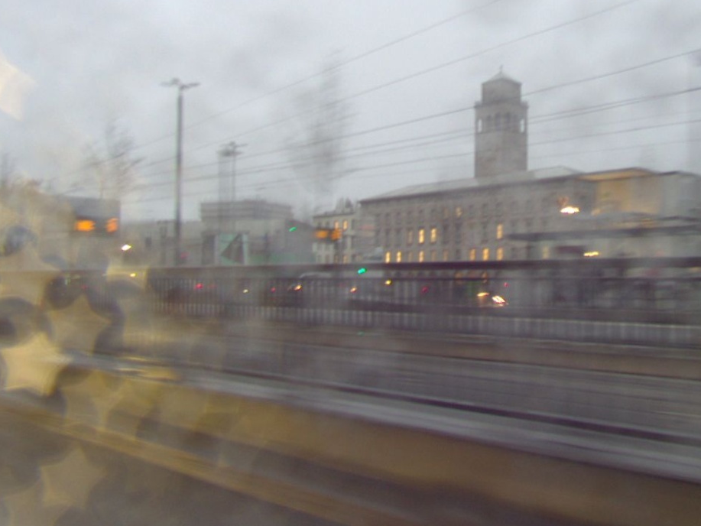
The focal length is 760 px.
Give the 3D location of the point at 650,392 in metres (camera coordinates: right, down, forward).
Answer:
(3.82, 1.60, 9.41)

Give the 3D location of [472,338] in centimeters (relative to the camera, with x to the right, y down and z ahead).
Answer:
(227, 135, 1393)

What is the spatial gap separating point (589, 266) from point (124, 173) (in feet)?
54.1

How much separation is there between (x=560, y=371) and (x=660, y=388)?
1469 mm

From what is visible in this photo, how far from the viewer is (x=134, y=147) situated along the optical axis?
951 inches

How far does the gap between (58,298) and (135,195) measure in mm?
15775

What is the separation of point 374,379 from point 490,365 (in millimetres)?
2578

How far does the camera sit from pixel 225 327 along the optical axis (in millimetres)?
16694

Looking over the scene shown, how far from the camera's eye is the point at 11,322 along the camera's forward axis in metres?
10.4

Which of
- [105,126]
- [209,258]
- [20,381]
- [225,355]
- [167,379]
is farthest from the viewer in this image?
[209,258]

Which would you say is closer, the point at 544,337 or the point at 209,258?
the point at 544,337

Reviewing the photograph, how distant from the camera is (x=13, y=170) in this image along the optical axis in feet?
104

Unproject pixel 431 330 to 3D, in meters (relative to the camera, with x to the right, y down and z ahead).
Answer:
(1.37, 1.10, 12.59)

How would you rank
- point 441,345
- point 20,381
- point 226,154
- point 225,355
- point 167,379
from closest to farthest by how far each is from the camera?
point 20,381, point 441,345, point 225,355, point 167,379, point 226,154

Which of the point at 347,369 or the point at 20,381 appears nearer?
the point at 20,381

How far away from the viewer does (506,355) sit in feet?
36.9

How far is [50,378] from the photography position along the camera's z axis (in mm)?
8887

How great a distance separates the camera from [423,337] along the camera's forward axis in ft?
41.9

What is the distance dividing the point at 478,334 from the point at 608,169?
3631cm

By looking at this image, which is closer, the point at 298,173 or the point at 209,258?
the point at 298,173

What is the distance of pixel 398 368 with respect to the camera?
508 inches

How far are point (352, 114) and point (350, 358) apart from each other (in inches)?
207

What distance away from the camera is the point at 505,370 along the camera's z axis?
36.7ft
